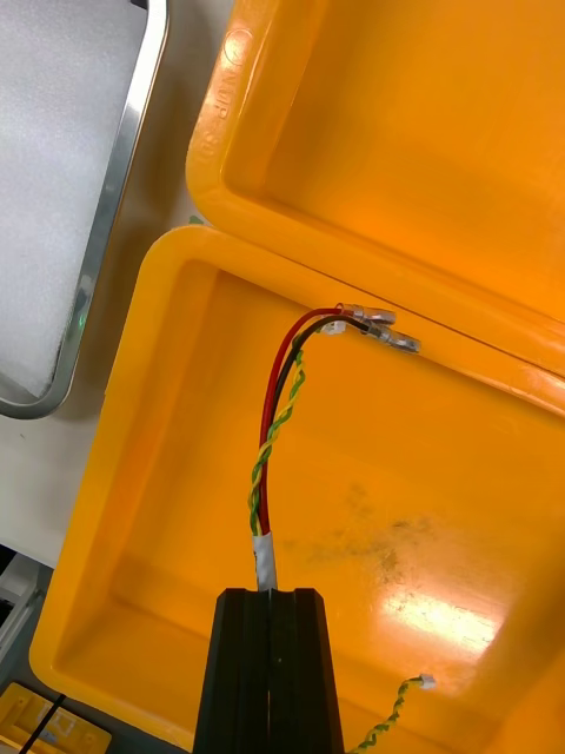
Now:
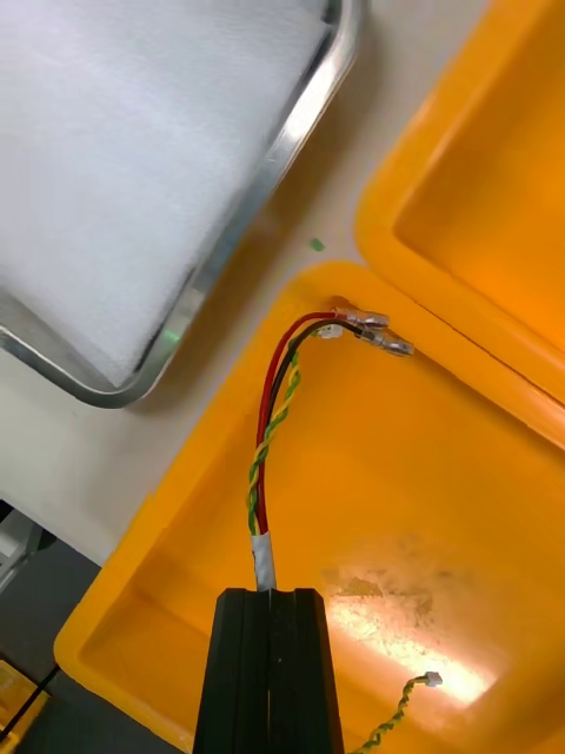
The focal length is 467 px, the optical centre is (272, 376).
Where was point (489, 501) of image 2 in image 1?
[423, 441]
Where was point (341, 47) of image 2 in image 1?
[156, 25]
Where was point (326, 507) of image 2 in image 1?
[269, 478]
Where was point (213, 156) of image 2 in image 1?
[76, 158]
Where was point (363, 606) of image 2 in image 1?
[329, 571]
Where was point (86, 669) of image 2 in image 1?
[64, 677]
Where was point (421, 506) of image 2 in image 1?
[359, 459]
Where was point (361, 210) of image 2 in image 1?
[187, 171]
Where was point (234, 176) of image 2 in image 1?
[99, 172]
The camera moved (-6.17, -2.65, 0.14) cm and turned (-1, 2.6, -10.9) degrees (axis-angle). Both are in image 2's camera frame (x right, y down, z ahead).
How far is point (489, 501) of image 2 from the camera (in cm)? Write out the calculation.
Match in image 1: (423, 441)
Lens distortion: small
Corrected for the turn = (423, 441) rotated by (1, -2.6, 10.9) degrees = (386, 457)
Disparity in x = 386 - 489 = -103 px
Pixels from centre = 386 - 272 = 114 px
Depth = (focal length * move right - pixels from centre * move ahead) / disparity = (467 * (-6.17) - 114 * 0.14) / (-103) = (-2881.39 - 15.96) / (-103) = -2897.35 / (-103) = 28.1 cm
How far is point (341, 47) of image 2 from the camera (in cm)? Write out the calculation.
Match in image 1: (156, 25)
Lens distortion: too large to triangulate
Depth ≈ 20.1 cm
